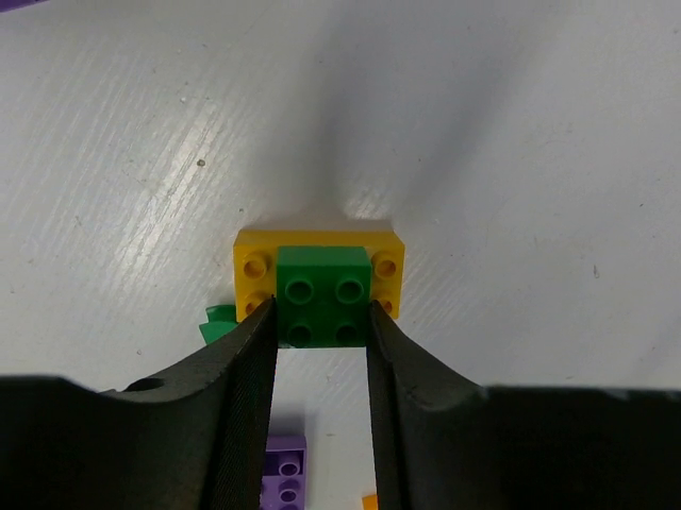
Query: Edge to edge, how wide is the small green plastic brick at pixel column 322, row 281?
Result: 0.031 m
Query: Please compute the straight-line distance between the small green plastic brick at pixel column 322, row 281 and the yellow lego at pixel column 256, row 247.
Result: 0.029 m
